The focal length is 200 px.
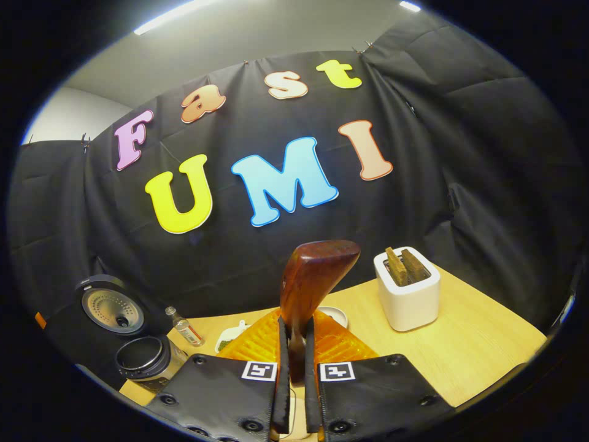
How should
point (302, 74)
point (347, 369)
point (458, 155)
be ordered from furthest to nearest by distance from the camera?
1. point (302, 74)
2. point (458, 155)
3. point (347, 369)

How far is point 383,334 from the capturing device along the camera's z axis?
0.397 metres

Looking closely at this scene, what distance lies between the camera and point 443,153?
66.8cm

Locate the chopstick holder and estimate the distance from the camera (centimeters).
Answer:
[408, 298], 34.3 centimeters

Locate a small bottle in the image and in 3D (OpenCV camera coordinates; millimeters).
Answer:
(186, 331), at (-378, 433, 505)

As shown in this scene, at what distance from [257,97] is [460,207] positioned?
1.130m

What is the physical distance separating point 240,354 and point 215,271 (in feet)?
2.574

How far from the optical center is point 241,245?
0.782 metres

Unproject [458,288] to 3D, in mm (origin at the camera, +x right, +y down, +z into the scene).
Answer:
(491, 229, 402)

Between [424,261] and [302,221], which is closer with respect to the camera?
[424,261]

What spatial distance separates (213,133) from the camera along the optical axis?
760mm

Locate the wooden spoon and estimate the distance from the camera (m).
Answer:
[312,279], 0.085 m

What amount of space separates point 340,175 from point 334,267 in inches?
30.70

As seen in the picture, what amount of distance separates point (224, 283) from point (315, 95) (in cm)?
108.9

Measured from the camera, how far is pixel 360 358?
6.8 centimetres

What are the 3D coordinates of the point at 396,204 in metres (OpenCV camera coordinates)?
(0.466, -0.089, 0.823)

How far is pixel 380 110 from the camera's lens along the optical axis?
0.800 metres

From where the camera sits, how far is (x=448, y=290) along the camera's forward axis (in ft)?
1.392

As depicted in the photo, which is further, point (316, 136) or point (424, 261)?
point (316, 136)

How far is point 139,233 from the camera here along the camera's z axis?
2.382ft
